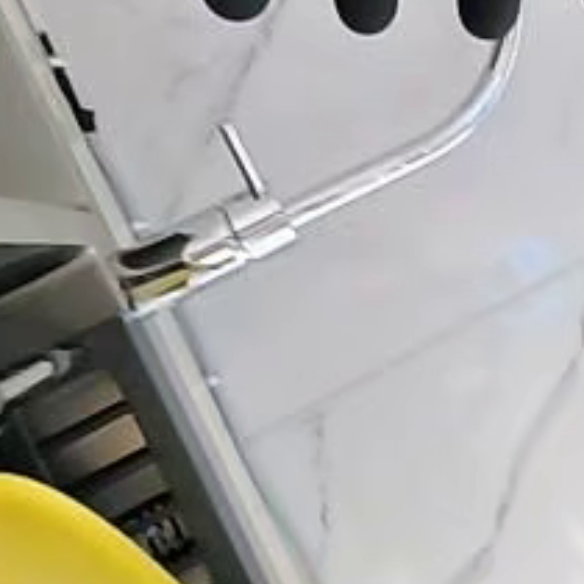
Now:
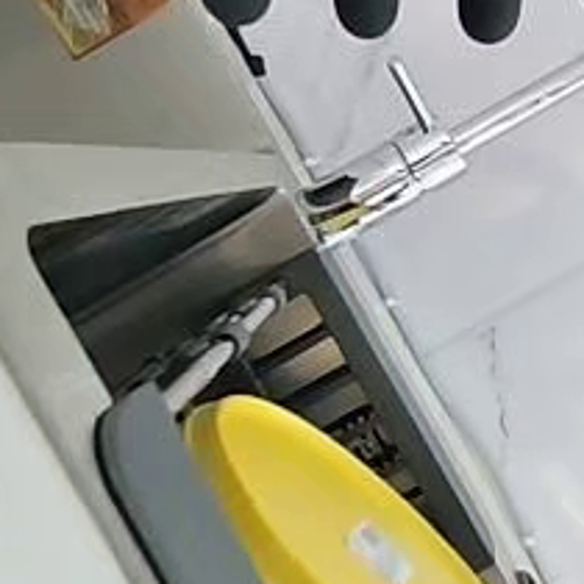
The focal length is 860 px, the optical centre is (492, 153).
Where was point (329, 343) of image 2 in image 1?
[128, 422]
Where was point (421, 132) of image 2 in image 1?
[251, 198]
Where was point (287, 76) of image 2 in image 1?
[120, 133]
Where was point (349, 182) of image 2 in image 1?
[166, 246]
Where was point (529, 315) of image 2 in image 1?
[360, 399]
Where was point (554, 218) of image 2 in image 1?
[393, 298]
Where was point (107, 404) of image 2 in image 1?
out of view
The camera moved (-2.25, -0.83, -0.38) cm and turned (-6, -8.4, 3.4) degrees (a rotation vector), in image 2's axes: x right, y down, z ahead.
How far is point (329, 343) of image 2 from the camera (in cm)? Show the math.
Same point in image 1: (128, 422)
Lens distortion: small
Corrected for the turn = (128, 422) rotated by (6, 8.4, -3.4) degrees = (289, 332)
Shift in x = 289 - 329 = -40 px
Pixels from centre = 289 - 492 = -203 px
Depth = (focal length * move right - pixels from centre * move ahead) / shift = (860 * (-2.25) - (-203) * (-0.38)) / (-40) = (-1935 - 77.14) / (-40) = -2012.14 / (-40) = 50.3 cm
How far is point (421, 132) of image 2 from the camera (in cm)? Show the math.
Same point in image 1: (251, 198)
Lens distortion: small
Corrected for the turn = (251, 198) rotated by (6, 8.4, -3.4) degrees = (383, 118)
Shift in x = 383 - 421 = -38 px
Pixels from centre = 383 - 492 = -109 px
Depth = (focal length * move right - pixels from centre * move ahead) / shift = (860 * (-2.25) - (-109) * (-0.38)) / (-38) = (-1935 - 41.42) / (-38) = -1976.42 / (-38) = 52.0 cm
